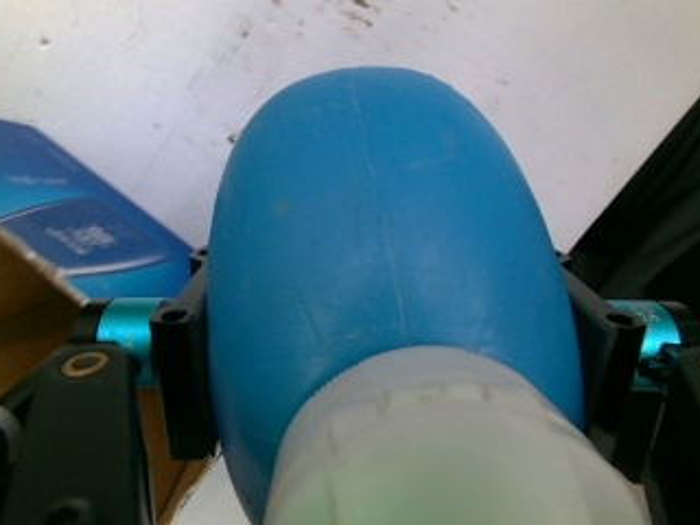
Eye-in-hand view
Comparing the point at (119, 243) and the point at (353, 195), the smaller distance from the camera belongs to the point at (353, 195).
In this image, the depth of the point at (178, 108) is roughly 13.9 inches.
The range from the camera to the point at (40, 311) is 13.0 inches.
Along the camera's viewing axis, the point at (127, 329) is 3.3 inches out.
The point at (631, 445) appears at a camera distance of 3.4 inches.
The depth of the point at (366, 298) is 2.9 inches.
